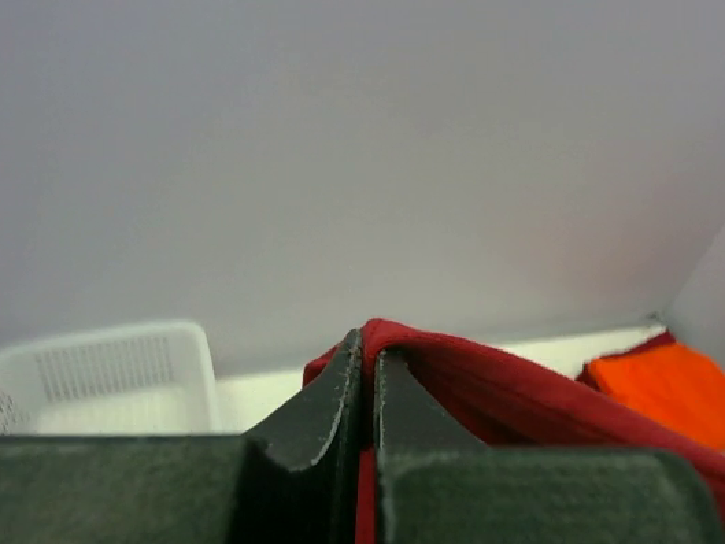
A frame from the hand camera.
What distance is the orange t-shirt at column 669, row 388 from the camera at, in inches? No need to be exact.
Close to 33 in.
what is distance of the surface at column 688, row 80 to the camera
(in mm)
The depth is 705 mm.
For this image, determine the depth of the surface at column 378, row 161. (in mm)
678 mm from the camera.
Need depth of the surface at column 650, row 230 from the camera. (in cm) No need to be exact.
Roughly 89 cm.
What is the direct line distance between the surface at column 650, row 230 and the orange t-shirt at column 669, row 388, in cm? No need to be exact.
Straight line: 27 cm.
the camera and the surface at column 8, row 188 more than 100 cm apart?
Nope.
